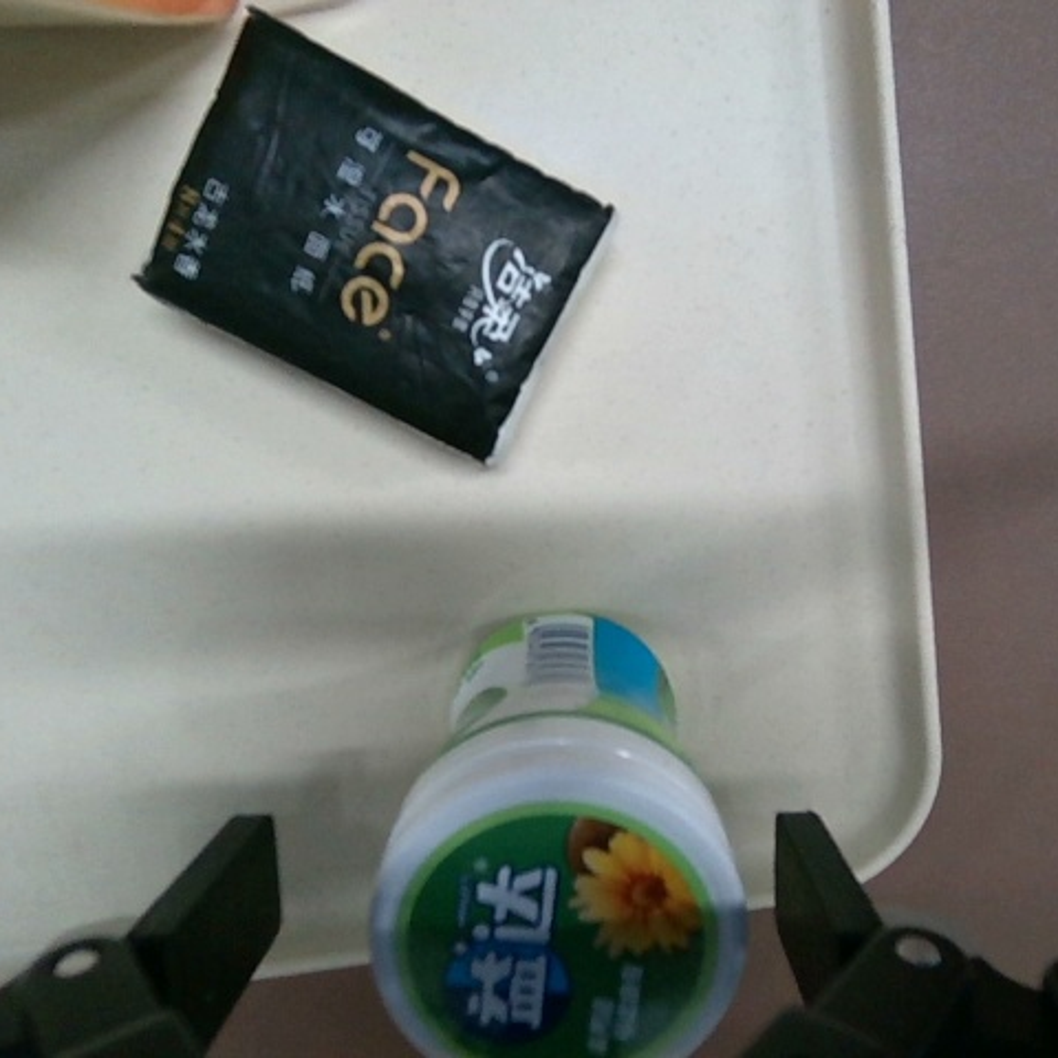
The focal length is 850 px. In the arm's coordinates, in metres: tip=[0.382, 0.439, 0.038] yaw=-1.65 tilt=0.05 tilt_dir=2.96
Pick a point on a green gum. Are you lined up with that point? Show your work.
Green gum: pixel (560, 918)
Going straight down, the gripper lands at: (534, 821)
Offset right in the image ≈ 0.006 m
Offset up in the image ≈ 0.001 m
Image right, in the arm's axes = (cos(yaw), sin(yaw)) = (cos(-1.65), sin(-1.65)) = (-0.079, -0.997)
Image up, in the arm's axes = (-sin(yaw), cos(yaw)) = (0.997, -0.079)
Move = offset right × image right + offset up × image up = 0.006 × (-0.079, -0.997) + 0.001 × (0.997, -0.079) = (0.001, -0.006) m
Target = tip + move = (0.382, 0.439) + (0.001, -0.006) = (0.383, 0.433) m
Distance to move = √(0.001² + (-0.006)²) = 0.006 m
Lined up (within 0.02 m)? 0.006 < 0.02, so yes
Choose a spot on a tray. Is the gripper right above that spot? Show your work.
Tray: pixel (71, 730)
Going straight down, the gripper lands at: (534, 821)
Offset right in the image ≈ -0.113 m
Offset up in the image ≈ 0.000 m
Image right, in the arm's axes = (cos(yaw), sin(yaw)) = (cos(-1.65), sin(-1.65)) = (-0.079, -0.997)
Image up, in the arm's axes = (-sin(yaw), cos(yaw)) = (0.997, -0.079)
Move = offset right × image right + offset up × image up = -0.113 × (-0.079, -0.997) + 0.000 × (0.997, -0.079) = (0.009, 0.113) m
Target = tip + move = (0.382, 0.439) + (0.009, 0.113) = (0.391, 0.552) m
Distance to move = √(0.009² + 0.113²) = 0.113 m
Lined up (within 0.02 m)? 0.113 ≥ 0.02, so no
